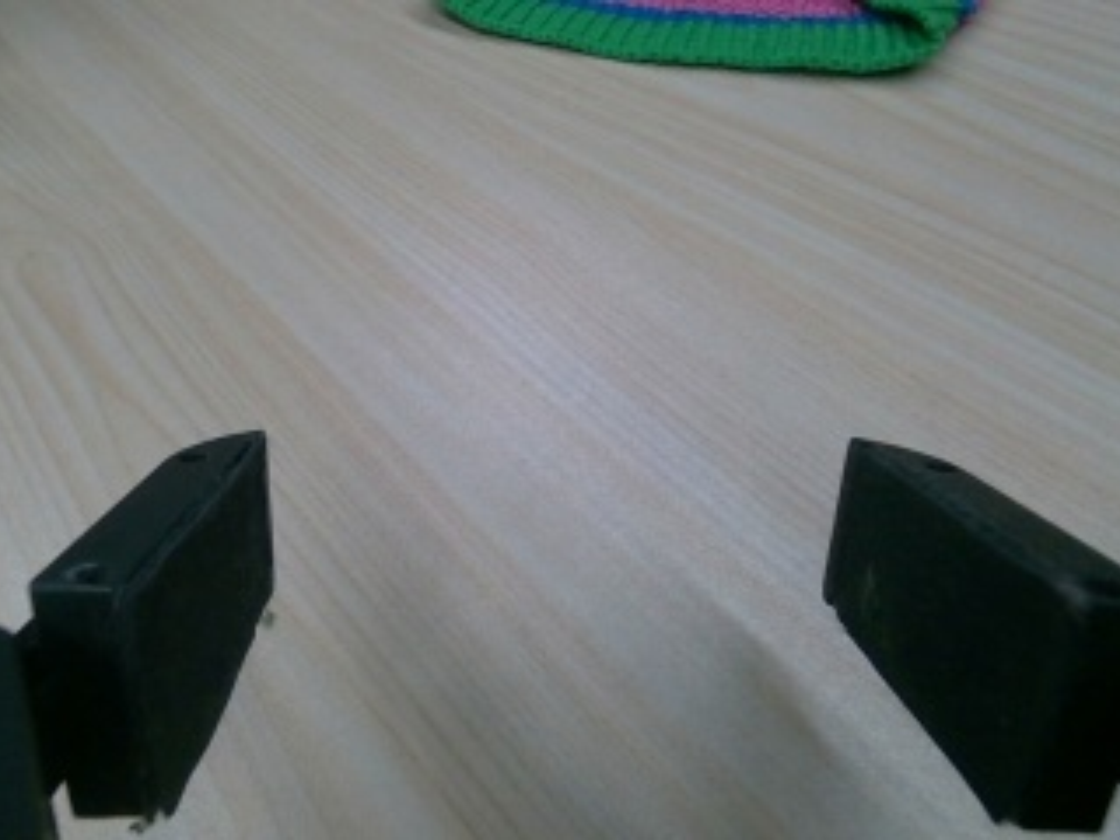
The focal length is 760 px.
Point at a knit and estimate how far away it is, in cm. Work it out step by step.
Location: (834, 36)
Opposite edges: (509, 36), (946, 36)
Span in pixels = 946 - 509 = 437 px
Physical span ≈ 11.2 cm
Depth = focal length · physical span / span in pixels = 760 · 11.2 / 437 = 19.5 cm
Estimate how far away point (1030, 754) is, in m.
0.07
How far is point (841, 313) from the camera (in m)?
0.15
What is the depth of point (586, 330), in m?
0.16
